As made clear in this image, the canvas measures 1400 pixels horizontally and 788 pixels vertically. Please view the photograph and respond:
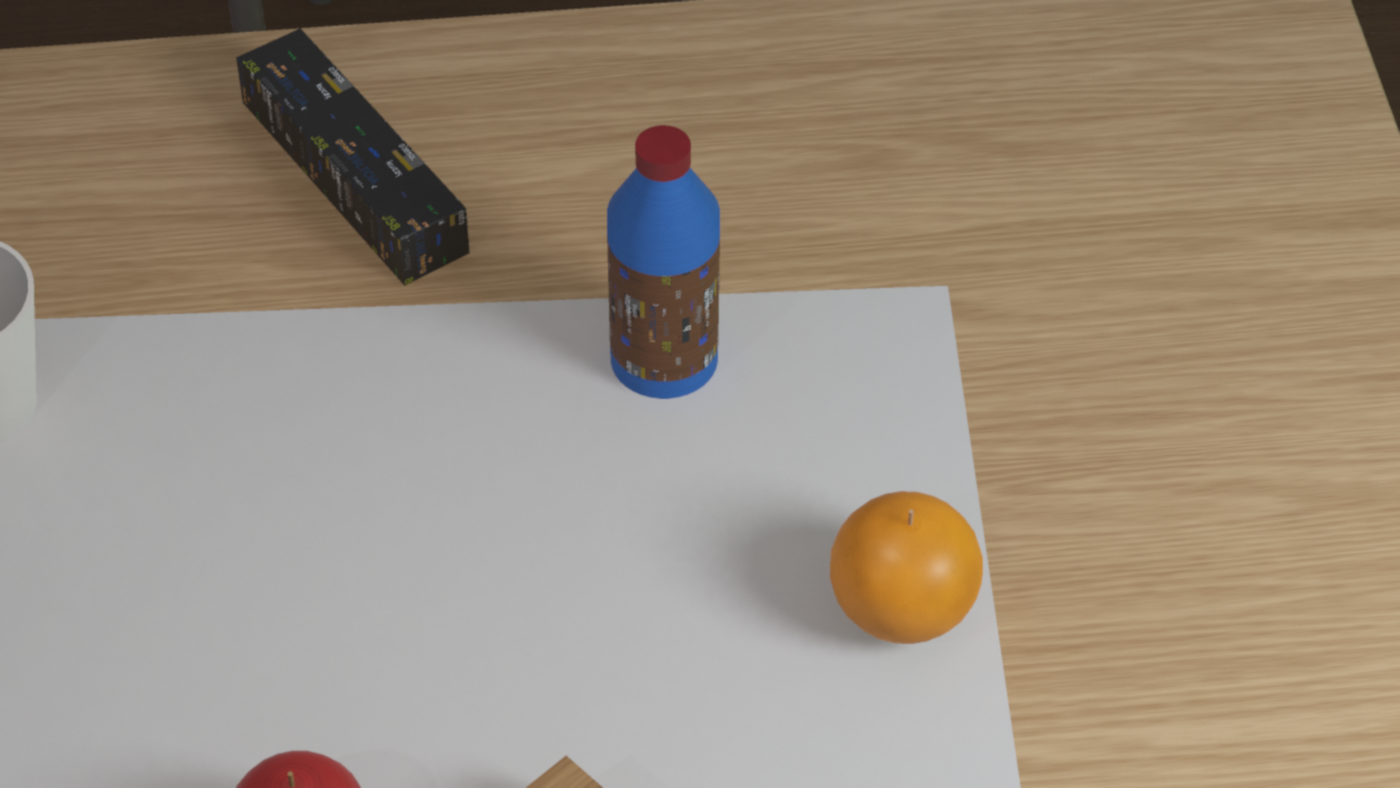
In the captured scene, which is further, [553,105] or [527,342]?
[553,105]

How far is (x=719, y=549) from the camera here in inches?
66.53

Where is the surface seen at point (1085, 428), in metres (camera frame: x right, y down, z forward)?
(0.218, 0.020, 1.749)

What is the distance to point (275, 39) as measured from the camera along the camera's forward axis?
189.6 centimetres

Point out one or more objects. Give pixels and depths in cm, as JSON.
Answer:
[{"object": "box", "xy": [354, 156], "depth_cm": 183.0}]

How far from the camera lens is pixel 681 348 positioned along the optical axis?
1.730m

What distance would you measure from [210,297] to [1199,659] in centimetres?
61.1

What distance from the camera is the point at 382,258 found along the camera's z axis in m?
1.827

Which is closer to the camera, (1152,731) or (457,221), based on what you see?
(1152,731)

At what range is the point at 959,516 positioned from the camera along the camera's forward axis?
5.333ft

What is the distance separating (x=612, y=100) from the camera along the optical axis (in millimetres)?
1920

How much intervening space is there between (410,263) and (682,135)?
229 millimetres

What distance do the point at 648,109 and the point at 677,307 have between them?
0.249 metres

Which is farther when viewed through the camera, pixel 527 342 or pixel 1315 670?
pixel 527 342

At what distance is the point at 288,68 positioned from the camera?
1879 mm

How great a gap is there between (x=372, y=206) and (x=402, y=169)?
3.4cm

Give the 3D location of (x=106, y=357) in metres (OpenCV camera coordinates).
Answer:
(-0.342, -0.021, 1.779)

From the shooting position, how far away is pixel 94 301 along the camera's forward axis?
5.931ft
